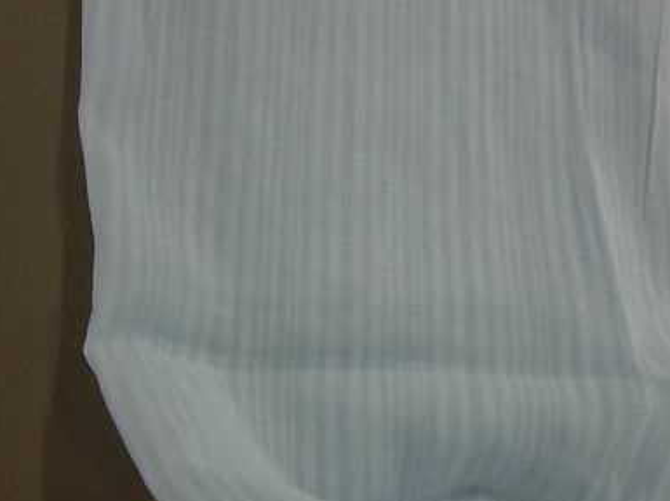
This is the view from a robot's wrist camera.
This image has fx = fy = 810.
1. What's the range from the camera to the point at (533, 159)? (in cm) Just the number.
23.6
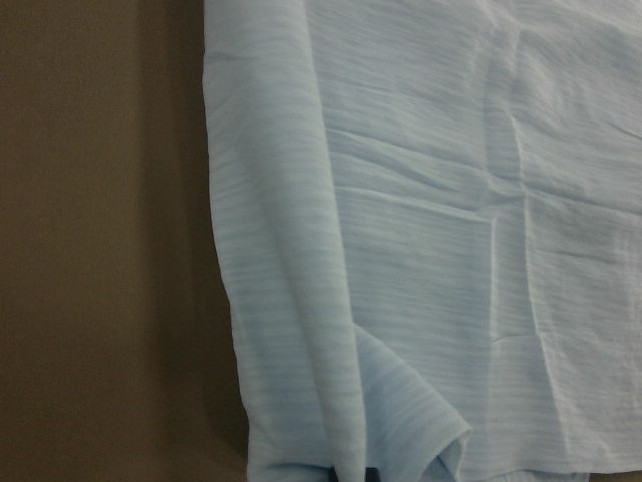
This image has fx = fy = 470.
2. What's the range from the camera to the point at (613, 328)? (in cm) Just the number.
27.8
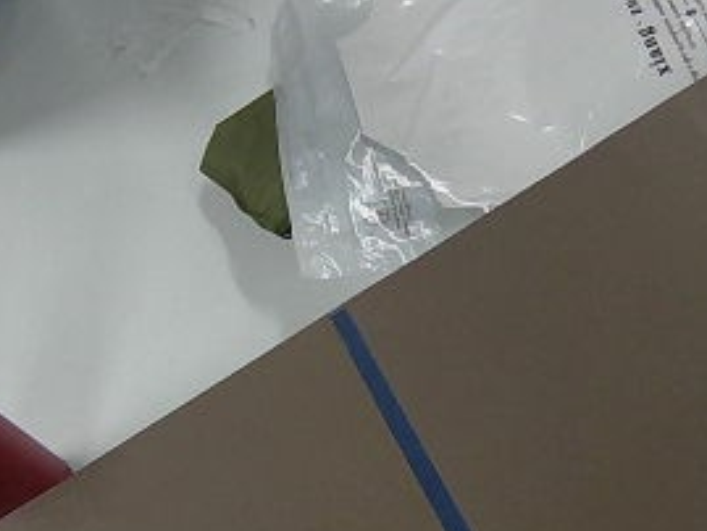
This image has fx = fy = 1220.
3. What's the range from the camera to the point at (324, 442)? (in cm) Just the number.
59.8
